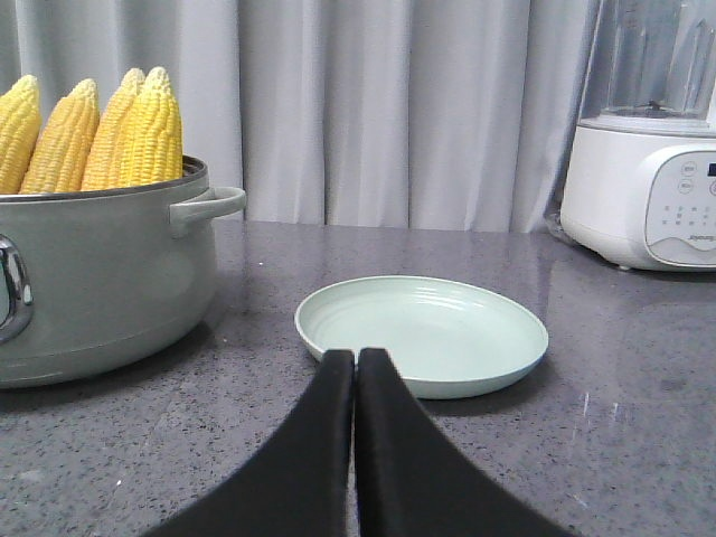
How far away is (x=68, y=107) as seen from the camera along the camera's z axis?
0.493 meters

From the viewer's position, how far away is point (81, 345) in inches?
13.86

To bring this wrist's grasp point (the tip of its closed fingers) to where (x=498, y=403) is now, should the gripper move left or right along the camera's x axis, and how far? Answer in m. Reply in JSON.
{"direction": "right", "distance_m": 0.097}

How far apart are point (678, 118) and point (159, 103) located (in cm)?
58.1

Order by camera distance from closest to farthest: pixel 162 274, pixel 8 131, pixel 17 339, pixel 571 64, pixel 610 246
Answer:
pixel 17 339, pixel 162 274, pixel 8 131, pixel 610 246, pixel 571 64

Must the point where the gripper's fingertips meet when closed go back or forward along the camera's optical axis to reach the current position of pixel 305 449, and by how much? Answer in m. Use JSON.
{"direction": "back", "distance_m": 0.043}

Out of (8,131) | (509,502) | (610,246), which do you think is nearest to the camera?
(509,502)

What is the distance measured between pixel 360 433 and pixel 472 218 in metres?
0.778

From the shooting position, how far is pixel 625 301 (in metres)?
0.588

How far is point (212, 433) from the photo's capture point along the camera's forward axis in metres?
0.340

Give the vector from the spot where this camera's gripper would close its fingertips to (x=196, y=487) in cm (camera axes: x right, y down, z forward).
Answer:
(-8.6, 9.5, 17.5)

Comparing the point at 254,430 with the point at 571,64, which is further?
the point at 571,64

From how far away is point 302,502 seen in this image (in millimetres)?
64

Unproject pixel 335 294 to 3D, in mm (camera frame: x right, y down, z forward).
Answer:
(-21, 40, 506)

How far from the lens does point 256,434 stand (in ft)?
1.116

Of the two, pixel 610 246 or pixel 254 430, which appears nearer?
pixel 254 430

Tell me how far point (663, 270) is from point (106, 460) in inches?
24.63

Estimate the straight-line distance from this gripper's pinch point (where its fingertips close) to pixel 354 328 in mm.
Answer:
353

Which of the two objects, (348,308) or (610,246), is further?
(610,246)

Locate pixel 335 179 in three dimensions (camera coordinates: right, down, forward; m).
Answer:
(-0.035, -0.109, 0.845)

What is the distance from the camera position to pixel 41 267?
0.331 meters

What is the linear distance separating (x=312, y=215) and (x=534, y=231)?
0.339 m

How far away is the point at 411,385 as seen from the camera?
1.176 ft

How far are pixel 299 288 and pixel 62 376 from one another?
263 mm

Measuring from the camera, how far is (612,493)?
0.304 m

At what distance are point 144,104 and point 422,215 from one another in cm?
48.8

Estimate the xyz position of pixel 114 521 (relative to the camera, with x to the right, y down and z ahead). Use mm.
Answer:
(-118, 132, 271)
